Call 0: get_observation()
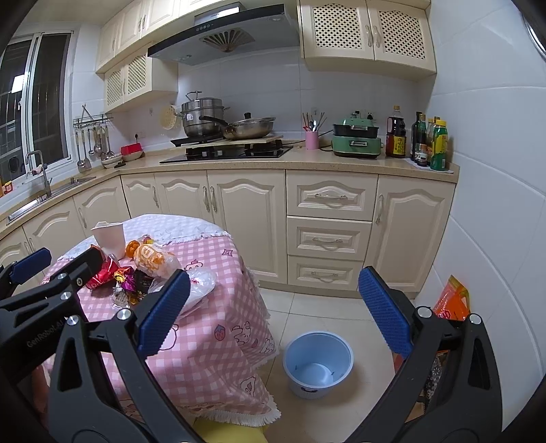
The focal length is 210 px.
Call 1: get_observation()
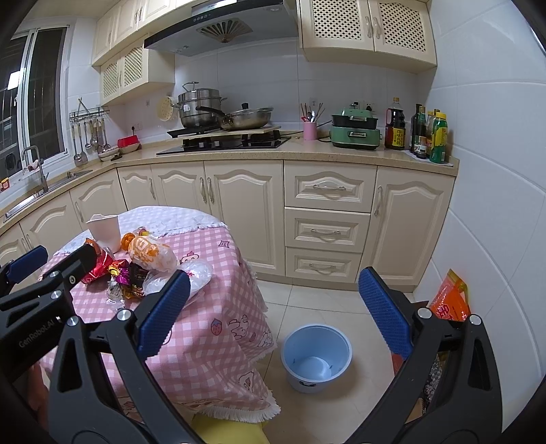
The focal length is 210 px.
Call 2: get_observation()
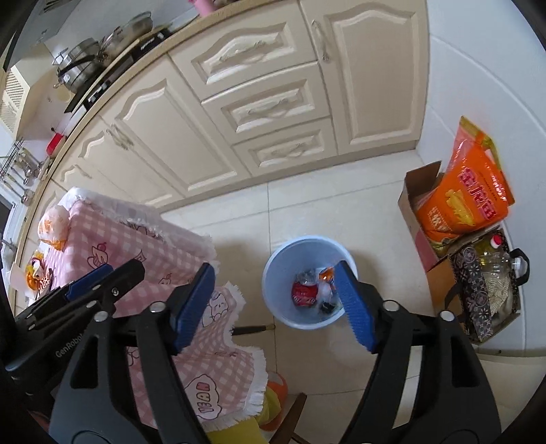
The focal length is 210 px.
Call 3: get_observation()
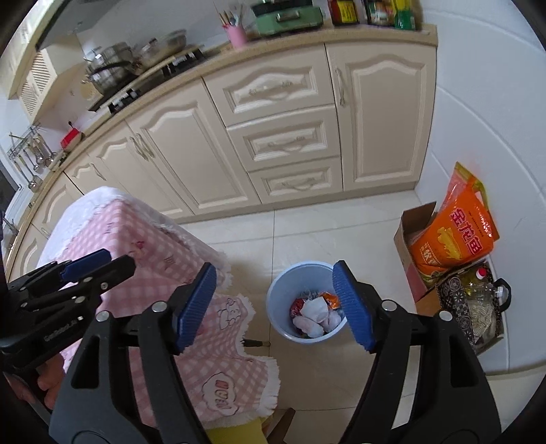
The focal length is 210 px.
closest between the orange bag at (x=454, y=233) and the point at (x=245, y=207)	The orange bag at (x=454, y=233).
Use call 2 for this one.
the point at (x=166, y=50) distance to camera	42.4cm.
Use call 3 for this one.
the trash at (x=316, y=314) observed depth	66.0cm.
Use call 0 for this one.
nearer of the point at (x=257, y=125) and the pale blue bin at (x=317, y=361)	The pale blue bin at (x=317, y=361).
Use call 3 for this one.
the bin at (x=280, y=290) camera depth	63.2cm.
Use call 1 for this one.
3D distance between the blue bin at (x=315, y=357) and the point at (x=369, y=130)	105.3cm.
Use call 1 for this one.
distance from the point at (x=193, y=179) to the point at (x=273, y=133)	51.4cm.
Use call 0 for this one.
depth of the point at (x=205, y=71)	133.7cm.
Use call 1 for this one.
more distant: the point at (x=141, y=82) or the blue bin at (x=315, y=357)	The point at (x=141, y=82).
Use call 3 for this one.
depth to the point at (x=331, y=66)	52.8cm.
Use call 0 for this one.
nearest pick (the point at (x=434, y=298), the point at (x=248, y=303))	The point at (x=248, y=303).
